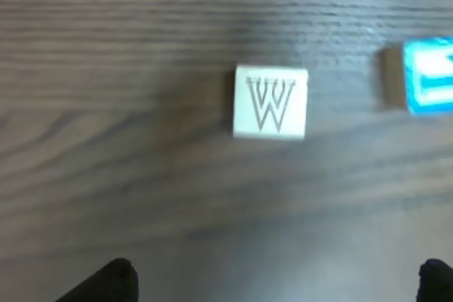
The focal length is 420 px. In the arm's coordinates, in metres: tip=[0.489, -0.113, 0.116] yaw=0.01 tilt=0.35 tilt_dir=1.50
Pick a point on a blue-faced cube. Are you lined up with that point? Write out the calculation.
Blue-faced cube: at (439, 59)
Going straight down, the gripper lands at: (263, 176)
Error right in the picture ≈ 0.073 m
Error up in the picture ≈ 0.056 m
Picture right, in the arm's axes = (cos(yaw), sin(yaw)) = (cos(0.01), sin(0.01)) = (1.000, 0.010)
Picture up, in the arm's axes = (-sin(yaw), cos(yaw)) = (-0.010, 1.000)
Move = error right × picture right + error up × picture up = 0.073 × (1.000, 0.010) + 0.056 × (-0.010, 1.000) = (0.072, 0.057) m
New position = tip + move = (0.489, -0.113) + (0.072, 0.057) = (0.561, -0.056) m
Length of the move = √(0.072² + 0.057²) = 0.092 m
Lined up (within 0.02 m)? 0.092 ≥ 0.02, so no
